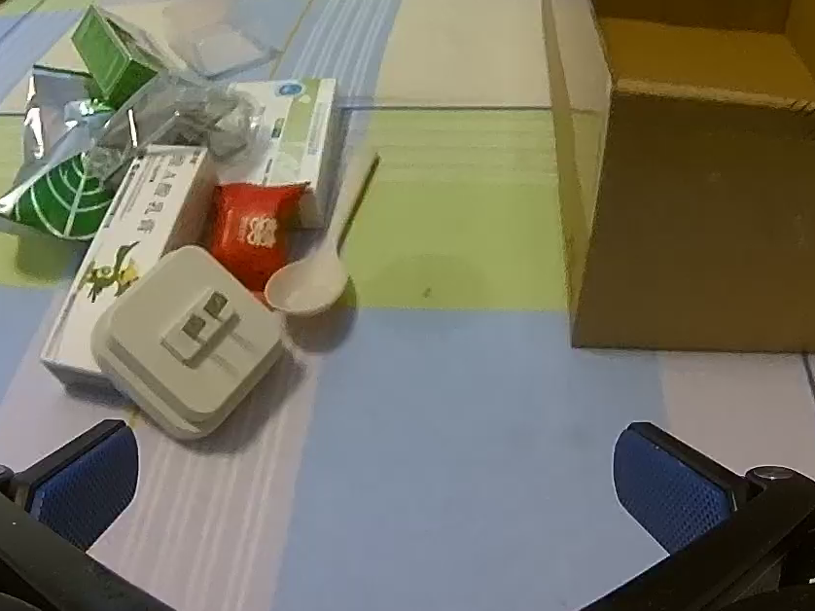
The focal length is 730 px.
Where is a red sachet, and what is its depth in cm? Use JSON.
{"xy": [251, 214], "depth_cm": 34.3}
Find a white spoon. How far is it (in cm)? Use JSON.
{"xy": [310, 284], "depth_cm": 33.8}
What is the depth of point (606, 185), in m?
0.252
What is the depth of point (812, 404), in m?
0.280
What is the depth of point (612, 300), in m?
0.291
